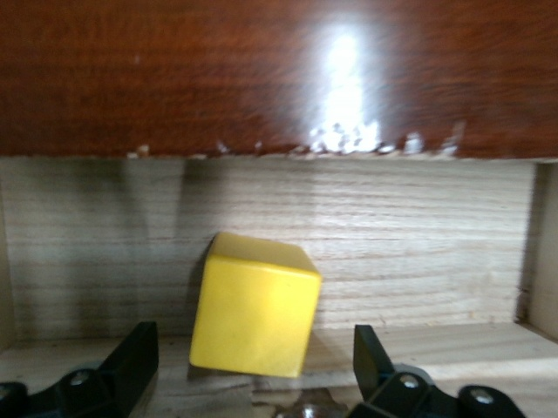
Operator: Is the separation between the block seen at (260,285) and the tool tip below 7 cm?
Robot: Yep
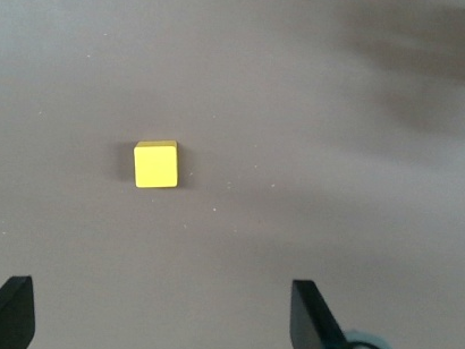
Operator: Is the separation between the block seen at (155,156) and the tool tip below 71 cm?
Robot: Yep
